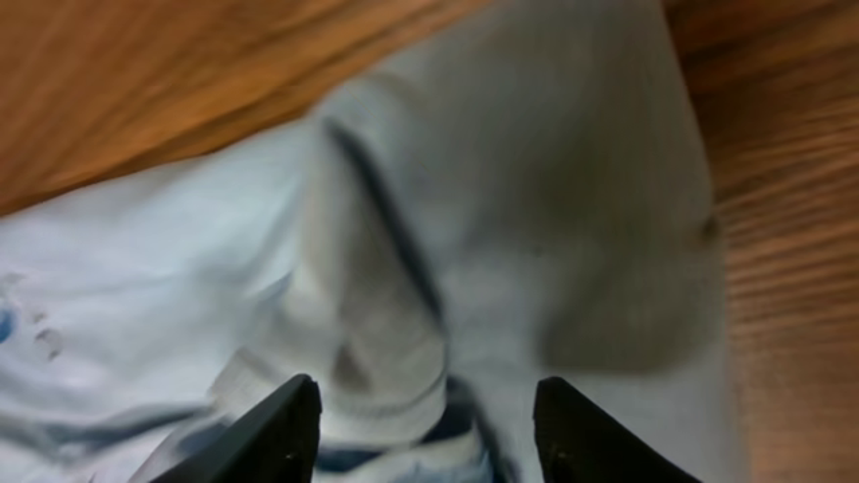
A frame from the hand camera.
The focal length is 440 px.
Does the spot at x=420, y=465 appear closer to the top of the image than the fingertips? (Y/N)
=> N.
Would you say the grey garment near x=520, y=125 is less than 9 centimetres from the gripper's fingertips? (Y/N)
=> Y
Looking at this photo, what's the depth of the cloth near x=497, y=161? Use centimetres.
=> It's roughly 10.4 centimetres from the lens.
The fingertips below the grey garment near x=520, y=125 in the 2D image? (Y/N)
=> Y.
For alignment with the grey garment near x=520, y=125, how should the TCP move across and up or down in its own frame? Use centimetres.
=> Shift 2.2 centimetres right and 5.4 centimetres up.
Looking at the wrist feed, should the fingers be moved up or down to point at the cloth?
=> Up, as the camera sees it.
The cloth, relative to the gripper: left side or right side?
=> Hmm, right.
